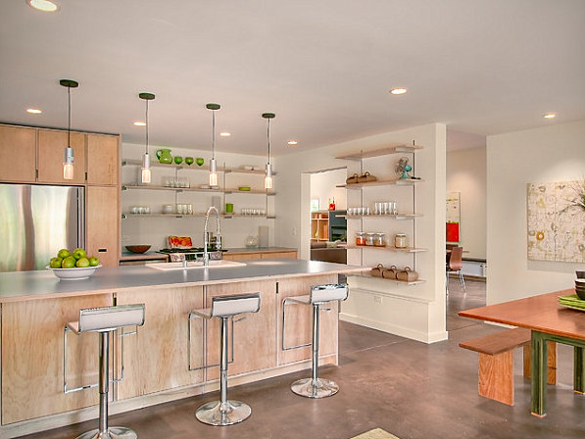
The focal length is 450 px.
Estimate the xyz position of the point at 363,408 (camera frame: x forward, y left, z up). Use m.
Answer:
(3.29, -0.52, -1.39)

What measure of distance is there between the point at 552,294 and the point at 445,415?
5.19ft

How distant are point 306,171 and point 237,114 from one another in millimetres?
2667

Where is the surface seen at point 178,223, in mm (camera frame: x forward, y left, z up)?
(7111, 1806, -70)

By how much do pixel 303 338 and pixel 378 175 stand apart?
103 inches

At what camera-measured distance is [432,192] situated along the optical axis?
5.18 meters

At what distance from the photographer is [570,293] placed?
12.2ft

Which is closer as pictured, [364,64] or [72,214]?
[364,64]

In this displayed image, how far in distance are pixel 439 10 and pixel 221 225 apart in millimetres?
5649

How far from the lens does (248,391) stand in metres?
3.65

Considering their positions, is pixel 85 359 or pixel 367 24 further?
pixel 85 359

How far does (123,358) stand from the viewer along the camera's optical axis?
3.23 m

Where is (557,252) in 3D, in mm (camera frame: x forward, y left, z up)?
(5282, -3125, -388)

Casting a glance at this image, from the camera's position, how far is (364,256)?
6245 millimetres

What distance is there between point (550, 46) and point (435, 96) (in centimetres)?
120

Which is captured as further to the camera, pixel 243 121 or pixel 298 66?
pixel 243 121

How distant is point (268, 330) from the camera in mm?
3932

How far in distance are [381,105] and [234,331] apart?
251 centimetres

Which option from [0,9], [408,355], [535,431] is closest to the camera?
[0,9]

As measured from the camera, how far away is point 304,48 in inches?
114

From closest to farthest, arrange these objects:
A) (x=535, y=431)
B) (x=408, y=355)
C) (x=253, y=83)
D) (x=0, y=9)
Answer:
(x=0, y=9) < (x=535, y=431) < (x=253, y=83) < (x=408, y=355)

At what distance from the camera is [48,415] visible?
2982 millimetres

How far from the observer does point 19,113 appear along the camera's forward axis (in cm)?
462
